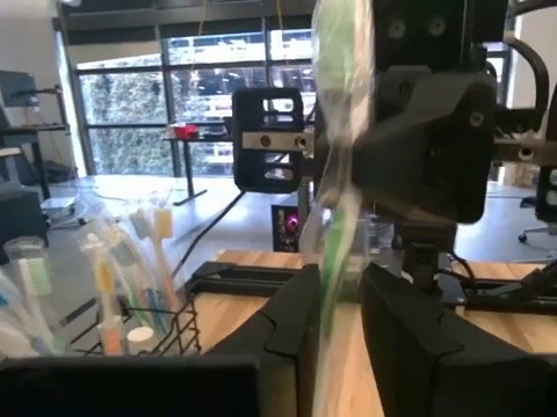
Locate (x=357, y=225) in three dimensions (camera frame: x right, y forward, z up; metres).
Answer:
(0.024, 0.111, -0.005)

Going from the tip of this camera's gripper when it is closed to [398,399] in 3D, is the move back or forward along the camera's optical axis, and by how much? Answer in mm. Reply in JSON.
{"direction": "back", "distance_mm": 35}

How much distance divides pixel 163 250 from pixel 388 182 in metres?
0.320

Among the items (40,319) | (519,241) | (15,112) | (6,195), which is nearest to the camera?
(40,319)

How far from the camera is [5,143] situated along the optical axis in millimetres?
3629

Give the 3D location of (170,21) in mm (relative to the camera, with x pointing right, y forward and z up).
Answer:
(-1291, 4603, 2243)

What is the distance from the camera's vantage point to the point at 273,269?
679 millimetres

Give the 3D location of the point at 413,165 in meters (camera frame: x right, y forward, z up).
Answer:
(0.047, 0.127, 0.015)

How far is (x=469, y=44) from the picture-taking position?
0.559 feet

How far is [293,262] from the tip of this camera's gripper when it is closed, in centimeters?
61.3

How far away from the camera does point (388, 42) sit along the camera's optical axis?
0.181 meters

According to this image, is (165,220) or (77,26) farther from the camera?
(77,26)

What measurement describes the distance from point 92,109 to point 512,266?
18.093 feet

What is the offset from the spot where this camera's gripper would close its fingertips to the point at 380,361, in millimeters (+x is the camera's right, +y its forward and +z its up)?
(4, -25, -15)

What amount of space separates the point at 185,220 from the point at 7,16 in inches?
121.87

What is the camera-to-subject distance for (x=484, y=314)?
0.518 m

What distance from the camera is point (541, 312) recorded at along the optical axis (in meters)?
0.505

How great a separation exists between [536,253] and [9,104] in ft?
15.387

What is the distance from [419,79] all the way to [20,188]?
12.954 ft

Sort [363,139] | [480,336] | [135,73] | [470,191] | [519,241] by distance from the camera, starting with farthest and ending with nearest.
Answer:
[135,73] → [519,241] → [470,191] → [363,139] → [480,336]

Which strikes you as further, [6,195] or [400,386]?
[6,195]

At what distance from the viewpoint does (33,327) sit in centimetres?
29.1

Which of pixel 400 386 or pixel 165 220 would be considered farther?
pixel 165 220

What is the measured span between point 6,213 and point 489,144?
3.697 m

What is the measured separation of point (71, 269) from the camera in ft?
9.710

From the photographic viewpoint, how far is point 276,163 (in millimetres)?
208

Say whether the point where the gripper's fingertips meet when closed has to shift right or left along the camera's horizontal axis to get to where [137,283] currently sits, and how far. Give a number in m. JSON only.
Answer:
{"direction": "left", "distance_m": 0.157}
